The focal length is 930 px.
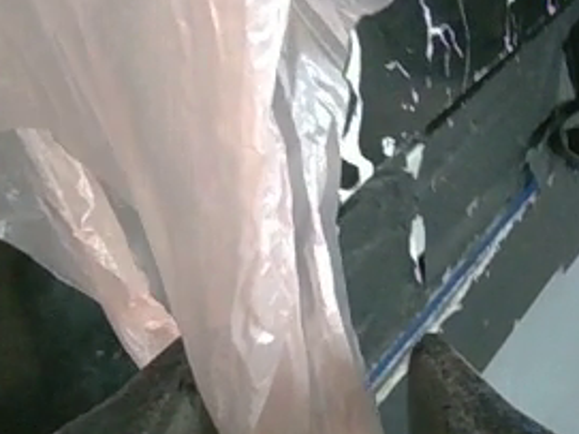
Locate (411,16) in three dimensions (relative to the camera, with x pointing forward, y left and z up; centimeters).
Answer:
(28.2, -3.8, 6.1)

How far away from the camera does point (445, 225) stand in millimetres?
334

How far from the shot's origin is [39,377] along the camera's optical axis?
0.632 ft

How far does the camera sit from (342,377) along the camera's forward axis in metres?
0.139

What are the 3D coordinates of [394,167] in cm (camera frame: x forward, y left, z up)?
(29.5, -3.4, 1.6)

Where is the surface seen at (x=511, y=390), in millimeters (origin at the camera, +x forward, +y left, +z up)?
(416, -101, -79)

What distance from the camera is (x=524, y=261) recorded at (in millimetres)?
398

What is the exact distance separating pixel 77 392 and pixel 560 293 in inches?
11.71

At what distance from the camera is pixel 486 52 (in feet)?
1.078

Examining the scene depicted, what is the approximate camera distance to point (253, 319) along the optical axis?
126 mm

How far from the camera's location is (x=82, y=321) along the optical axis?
199 mm

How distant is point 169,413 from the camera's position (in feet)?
0.343

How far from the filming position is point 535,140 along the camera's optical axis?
0.384 m

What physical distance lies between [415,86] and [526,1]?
82 mm
